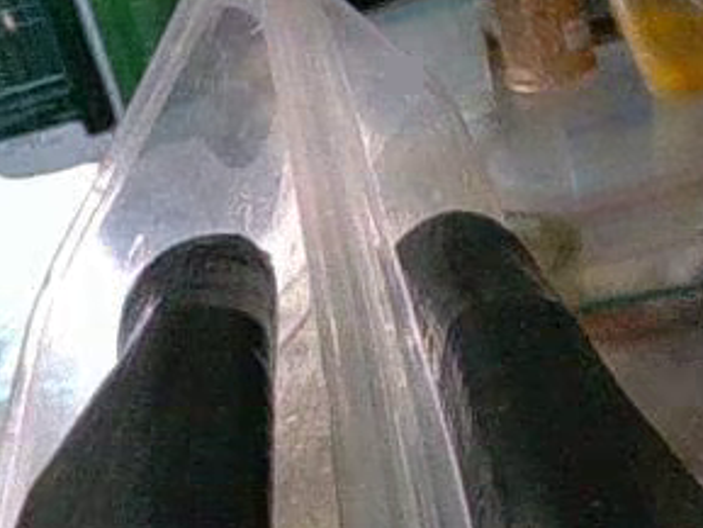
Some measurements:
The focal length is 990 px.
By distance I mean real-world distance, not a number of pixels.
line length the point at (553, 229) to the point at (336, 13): 30.1 cm
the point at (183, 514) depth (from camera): 6.1 cm
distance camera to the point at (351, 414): 8.0 cm
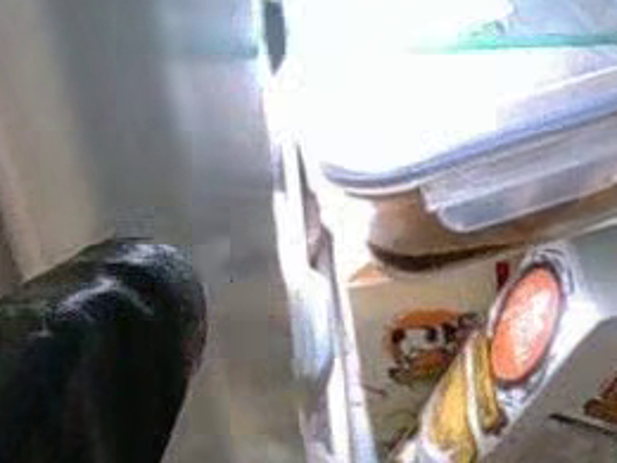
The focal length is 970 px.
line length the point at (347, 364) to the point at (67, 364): 37.4 cm
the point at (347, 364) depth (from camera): 44.5 cm
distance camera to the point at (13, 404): 7.0 cm
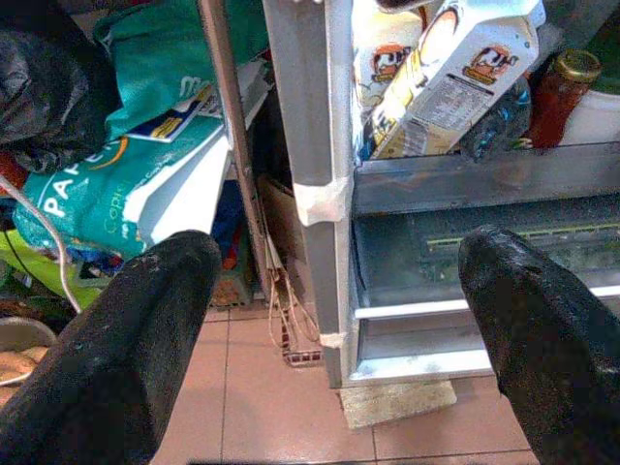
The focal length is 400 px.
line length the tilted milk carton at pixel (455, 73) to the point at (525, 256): 29.9 cm
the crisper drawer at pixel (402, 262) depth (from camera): 48.7 cm
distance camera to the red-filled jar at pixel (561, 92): 36.7 cm
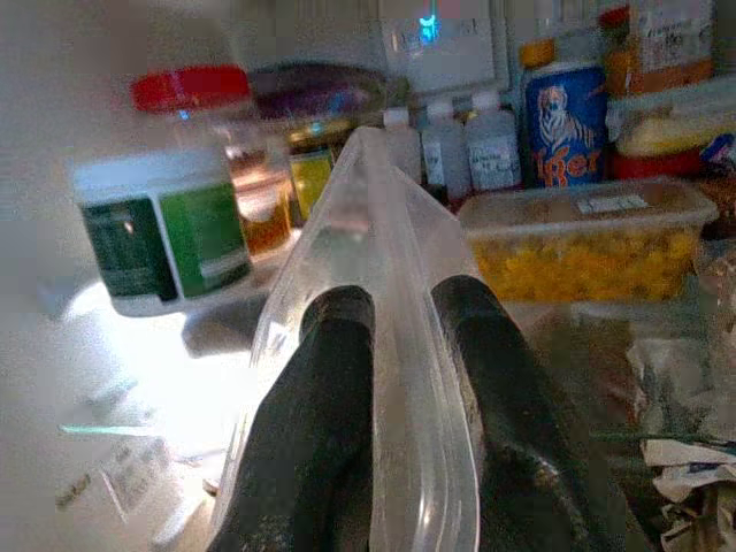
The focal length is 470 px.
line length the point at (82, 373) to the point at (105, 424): 4.2 cm
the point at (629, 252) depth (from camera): 29.8 cm
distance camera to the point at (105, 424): 32.3 cm
